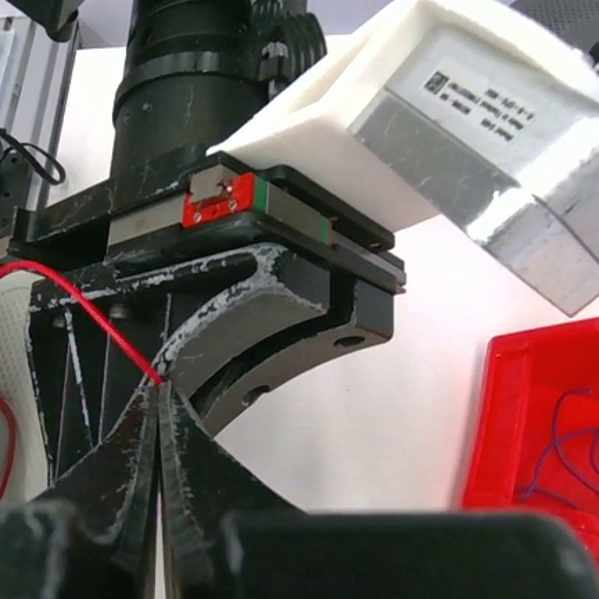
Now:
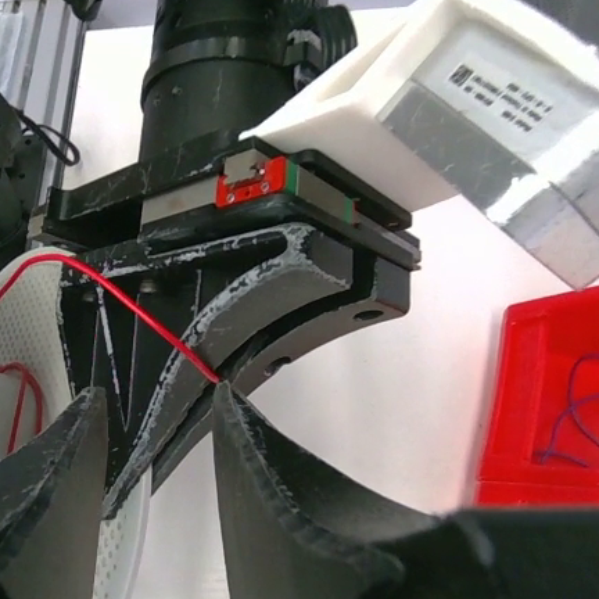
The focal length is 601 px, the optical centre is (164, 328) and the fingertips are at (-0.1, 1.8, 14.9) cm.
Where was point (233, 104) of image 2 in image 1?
[205, 120]
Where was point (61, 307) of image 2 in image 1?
[30, 333]
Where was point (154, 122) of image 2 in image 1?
[125, 140]
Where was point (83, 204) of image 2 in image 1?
[50, 225]
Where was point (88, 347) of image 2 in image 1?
[58, 375]
